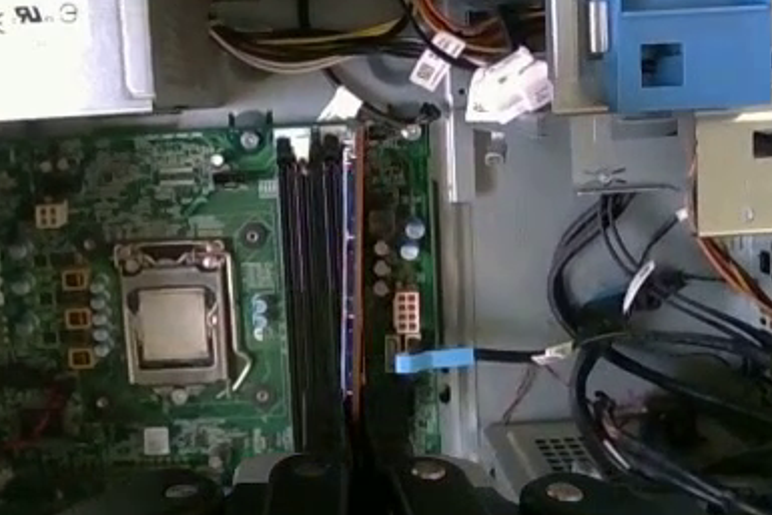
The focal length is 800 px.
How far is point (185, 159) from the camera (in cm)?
35.8
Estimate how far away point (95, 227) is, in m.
0.361
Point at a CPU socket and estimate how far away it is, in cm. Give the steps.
Position in the image: (175, 283)
Opposite edges: (173, 242), (191, 383)
Apparent size = sqrt((191 - 173)^2 + (383 - 242)^2) = 142 px
Actual size ≈ 6.5 cm
Depth = focal length * actual size / apparent size = 800 * 6.5 / 142 = 36.6 cm
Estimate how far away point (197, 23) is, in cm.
30.6
